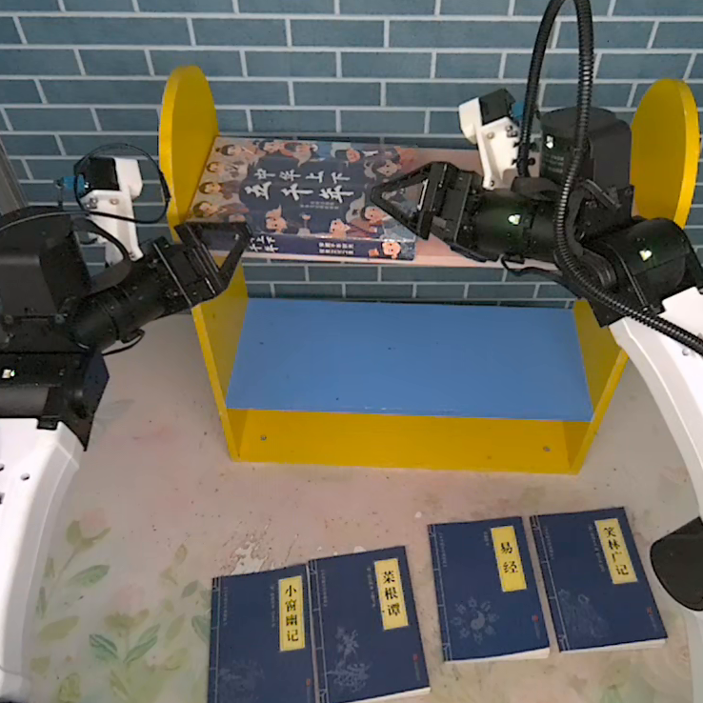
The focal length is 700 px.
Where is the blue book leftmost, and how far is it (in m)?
(261, 621), 0.882 m
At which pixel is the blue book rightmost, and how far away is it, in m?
(599, 592), 0.907 m
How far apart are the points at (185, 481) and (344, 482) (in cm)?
23.4
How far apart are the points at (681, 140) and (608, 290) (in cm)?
24.3
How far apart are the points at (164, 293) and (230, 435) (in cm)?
41.4
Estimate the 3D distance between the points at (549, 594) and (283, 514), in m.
0.376
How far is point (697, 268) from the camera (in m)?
0.536
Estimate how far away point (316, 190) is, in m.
0.757
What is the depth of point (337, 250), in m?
0.718
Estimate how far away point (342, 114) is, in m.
0.998
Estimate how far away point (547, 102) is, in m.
0.978
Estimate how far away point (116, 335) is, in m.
0.596
